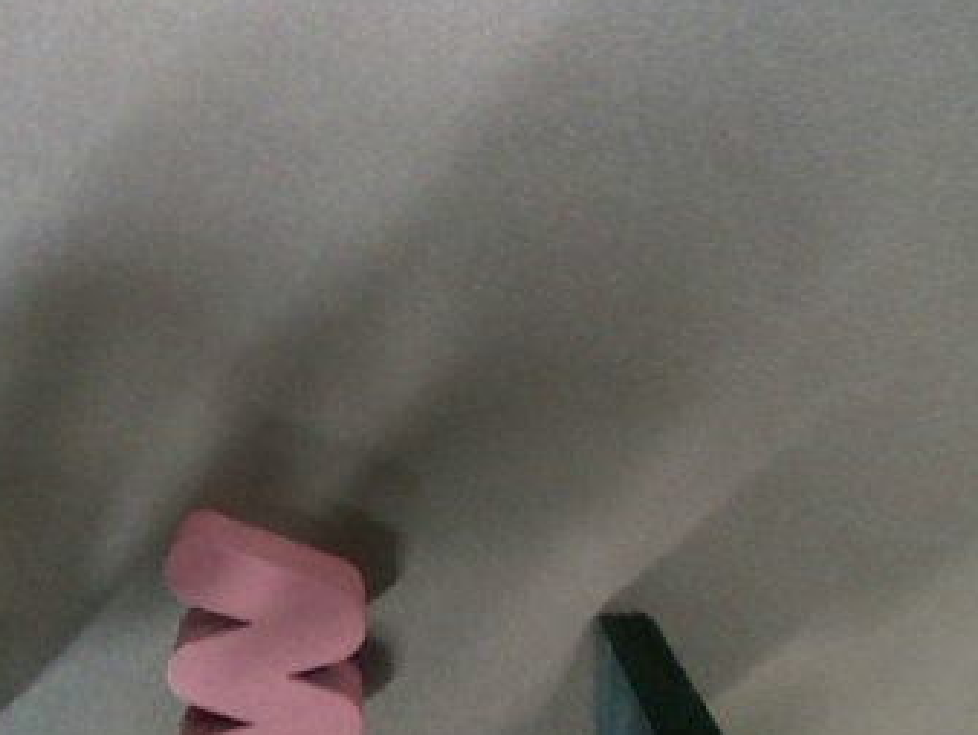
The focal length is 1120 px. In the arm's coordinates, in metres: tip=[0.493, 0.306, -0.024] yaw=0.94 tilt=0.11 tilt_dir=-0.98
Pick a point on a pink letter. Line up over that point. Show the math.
Pink letter: at (267, 661)
Where the gripper would land: (271, 632)
Offset right in the image ≈ 0.003 m
Offset up in the image ≈ 0.013 m, ignoring height (the point only appears below the landing spot because of the viewpoint)
Image right, in the arm's axes = (cos(yaw), sin(yaw)) = (cos(0.94), sin(0.94)) = (0.590, 0.808)
Image up, in the arm's axes = (-sin(yaw), cos(yaw)) = (-0.808, 0.590)
Move = offset right · image right + offset up · image up = 0.003 · (0.590, 0.808) + 0.013 · (-0.808, 0.590) = (-0.009, 0.010) m
New position = tip + move = (0.493, 0.306) + (-0.009, 0.010) = (0.484, 0.316) m
Distance to move = √((-0.009)² + 0.010²) = 0.013 m
Lined up to begin with (within 0.02 m)? 0.013 < 0.02, so yes
